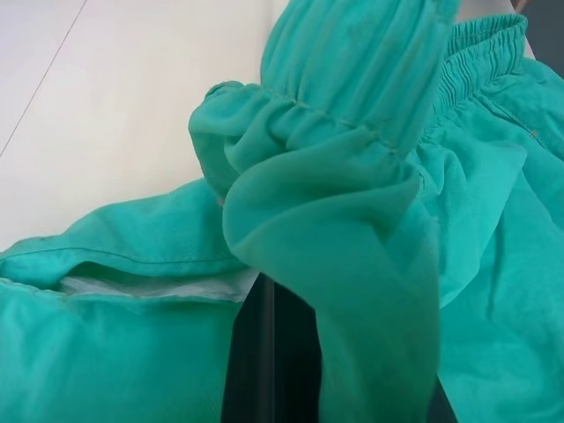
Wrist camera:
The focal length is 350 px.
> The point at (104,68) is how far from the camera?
The depth is 269 millimetres.
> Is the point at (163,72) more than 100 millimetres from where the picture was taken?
yes
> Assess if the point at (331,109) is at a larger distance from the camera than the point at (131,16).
no
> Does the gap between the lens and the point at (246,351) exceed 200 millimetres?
no
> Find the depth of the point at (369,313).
67 millimetres from the camera.
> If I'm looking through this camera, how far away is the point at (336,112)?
67 millimetres from the camera.
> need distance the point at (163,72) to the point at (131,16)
Looks like 87 millimetres.
